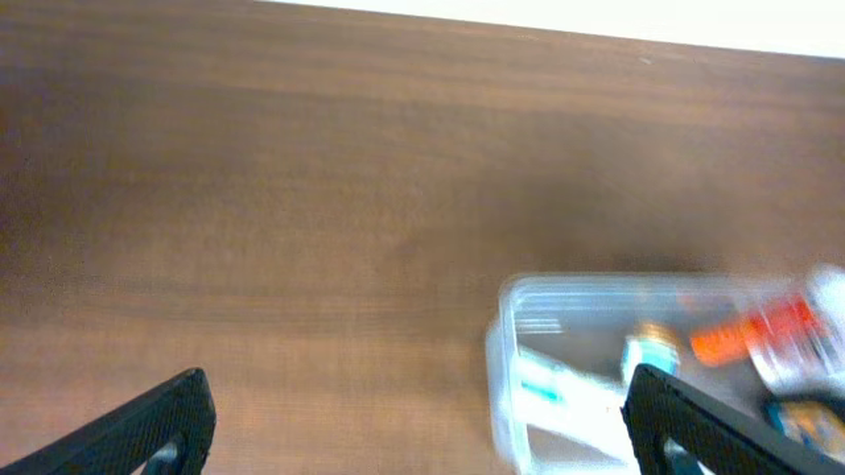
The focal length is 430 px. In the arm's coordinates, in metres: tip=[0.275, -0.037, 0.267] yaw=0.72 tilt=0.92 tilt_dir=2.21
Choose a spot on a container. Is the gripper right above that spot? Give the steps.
Container: at (571, 316)
Going straight down, the gripper lands at: (385, 434)
Error right in the picture ≈ 0.165 m
Error up in the picture ≈ 0.100 m
Picture right, in the arm's axes = (cos(yaw), sin(yaw)) = (cos(0.72), sin(0.72)) = (0.752, 0.659)
Picture up, in the arm's axes = (-sin(yaw), cos(yaw)) = (-0.659, 0.752)
Move = error right × picture right + error up × picture up = 0.165 × (0.752, 0.659) + 0.100 × (-0.659, 0.752) = (0.058, 0.184) m
New position = tip + move = (0.275, -0.037) + (0.058, 0.184) = (0.333, 0.147) m
Distance to move = √(0.058² + 0.184²) = 0.193 m
Lined up (within 0.02 m)? 0.193 ≥ 0.02, so no
